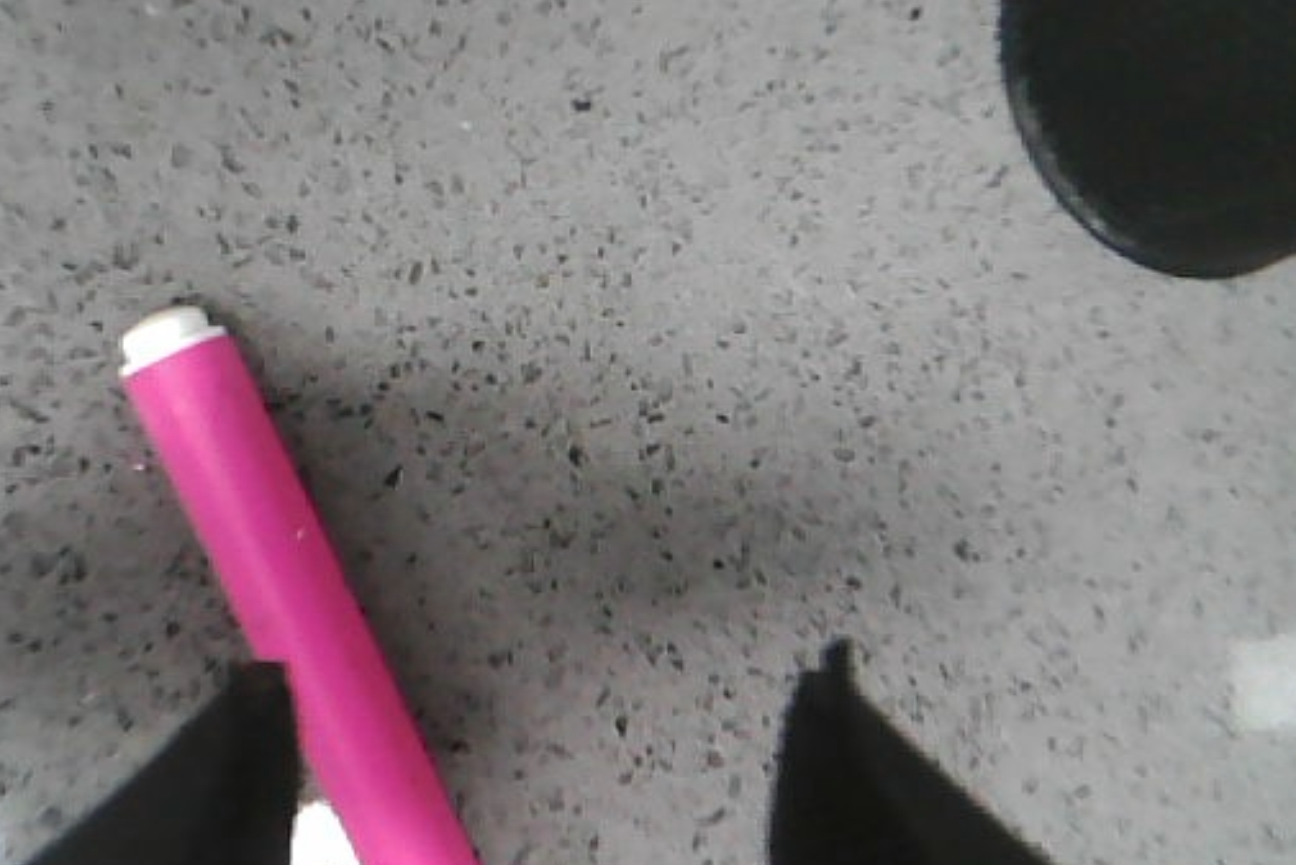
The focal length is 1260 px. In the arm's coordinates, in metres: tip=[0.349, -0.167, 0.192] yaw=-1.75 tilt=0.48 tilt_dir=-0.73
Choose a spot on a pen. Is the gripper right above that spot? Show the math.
Pen: pixel (306, 642)
Spot straight below the gripper: (395, 630)
Gap right in the picture ≈ -0.014 m
Gap up in the picture ≈ 0.000 m
Picture right, in the arm's axes = (cos(yaw), sin(yaw)) = (cos(-1.75), sin(-1.75)) = (-0.178, -0.984)
Picture up, in the arm's axes = (-sin(yaw), cos(yaw)) = (0.984, -0.178)
Move = gap right * picture right + gap up * picture up = -0.014 * (-0.178, -0.984) + 0.000 * (0.984, -0.178) = (0.002, 0.014) m
Target = tip + move = (0.349, -0.167) + (0.002, 0.014) = (0.351, -0.153) m
Length of the move = sqrt(0.002^2 + 0.014^2) = 0.014 m
Lined up (within 0.02 m)? 0.014 < 0.02, so yes
